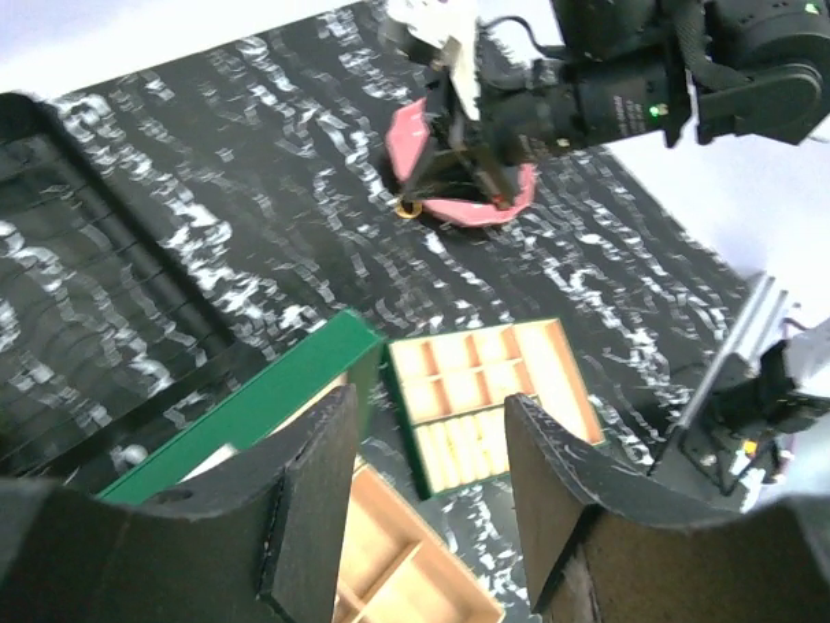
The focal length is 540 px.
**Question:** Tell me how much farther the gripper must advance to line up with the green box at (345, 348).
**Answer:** 98 millimeters

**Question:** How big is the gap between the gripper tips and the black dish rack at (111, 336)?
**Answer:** 409 millimeters

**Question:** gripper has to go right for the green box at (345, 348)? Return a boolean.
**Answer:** false

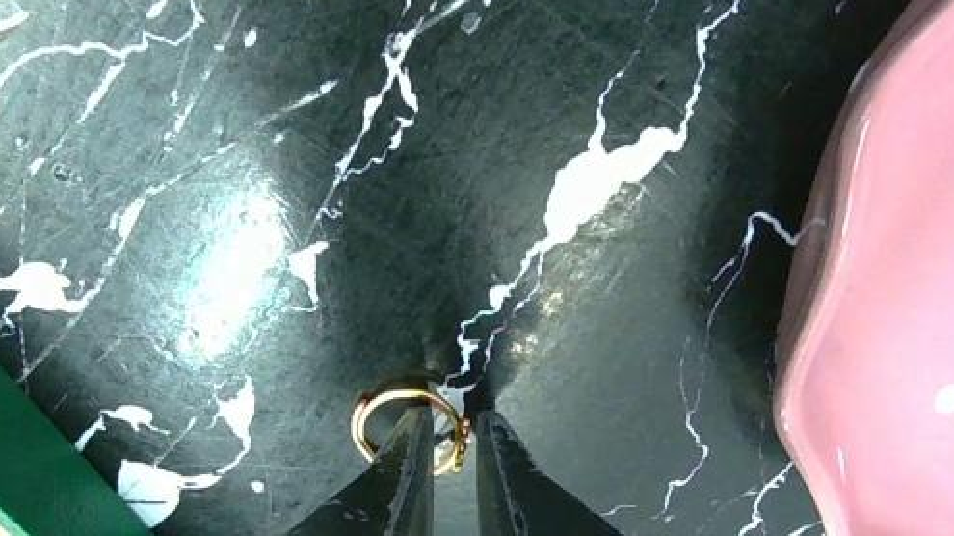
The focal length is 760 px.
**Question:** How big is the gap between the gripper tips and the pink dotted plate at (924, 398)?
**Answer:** 94 millimeters

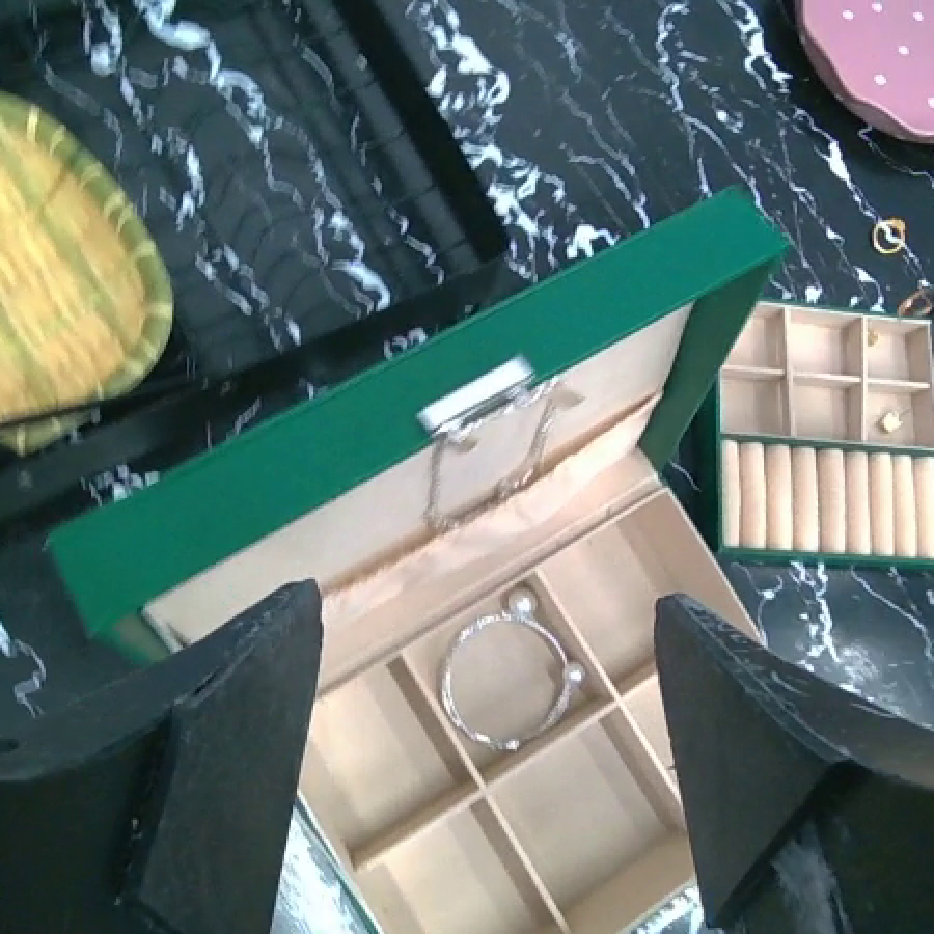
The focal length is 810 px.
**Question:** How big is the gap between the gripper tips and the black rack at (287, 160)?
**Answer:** 397 millimeters

